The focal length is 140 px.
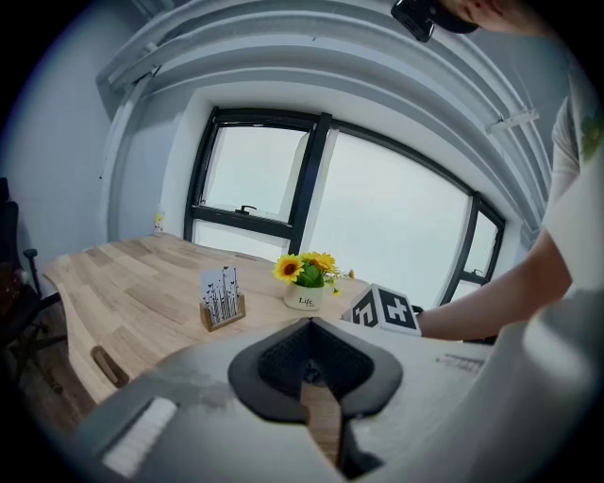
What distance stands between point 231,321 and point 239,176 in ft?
3.40

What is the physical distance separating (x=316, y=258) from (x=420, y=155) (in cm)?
124.1

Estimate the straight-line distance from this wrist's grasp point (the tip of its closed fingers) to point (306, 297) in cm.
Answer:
31.2

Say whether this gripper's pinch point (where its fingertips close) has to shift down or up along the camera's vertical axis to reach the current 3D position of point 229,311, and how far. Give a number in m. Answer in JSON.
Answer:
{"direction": "down", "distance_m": 0.109}

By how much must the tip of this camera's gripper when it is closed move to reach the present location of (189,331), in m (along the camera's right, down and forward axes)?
(-0.252, 0.133, 0.114)

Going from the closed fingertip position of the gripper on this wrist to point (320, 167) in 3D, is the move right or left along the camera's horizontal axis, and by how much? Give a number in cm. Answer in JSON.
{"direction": "right", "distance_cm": 10.7}

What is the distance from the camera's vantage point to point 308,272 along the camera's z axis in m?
0.41

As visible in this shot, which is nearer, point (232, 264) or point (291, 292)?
point (291, 292)

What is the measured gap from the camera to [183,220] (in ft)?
3.09

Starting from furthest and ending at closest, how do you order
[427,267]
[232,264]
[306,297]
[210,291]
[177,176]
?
[427,267] → [177,176] → [232,264] → [306,297] → [210,291]

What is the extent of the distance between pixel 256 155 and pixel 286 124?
0.32 m

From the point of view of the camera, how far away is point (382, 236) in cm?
102.7

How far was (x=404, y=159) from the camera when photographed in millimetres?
903

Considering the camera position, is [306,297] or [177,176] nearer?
[306,297]

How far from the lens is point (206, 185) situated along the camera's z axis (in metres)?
1.00

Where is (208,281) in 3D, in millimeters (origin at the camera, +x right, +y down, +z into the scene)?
(-199, 79, 258)

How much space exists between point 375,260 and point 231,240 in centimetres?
115.3

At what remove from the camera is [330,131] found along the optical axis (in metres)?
0.88

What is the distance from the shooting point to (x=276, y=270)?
39.2 centimetres

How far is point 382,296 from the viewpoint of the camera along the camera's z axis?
160mm

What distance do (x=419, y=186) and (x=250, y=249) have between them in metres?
1.46

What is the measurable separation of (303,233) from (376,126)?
93.9 centimetres

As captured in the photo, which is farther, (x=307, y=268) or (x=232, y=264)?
(x=232, y=264)

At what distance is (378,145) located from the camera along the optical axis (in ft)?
2.94

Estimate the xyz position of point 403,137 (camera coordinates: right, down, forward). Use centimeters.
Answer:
(71.7, -77.2, 76.2)

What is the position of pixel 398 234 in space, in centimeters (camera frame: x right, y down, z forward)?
(75.6, -7.4, 101.7)

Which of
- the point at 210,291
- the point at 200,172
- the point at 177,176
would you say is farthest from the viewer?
the point at 200,172
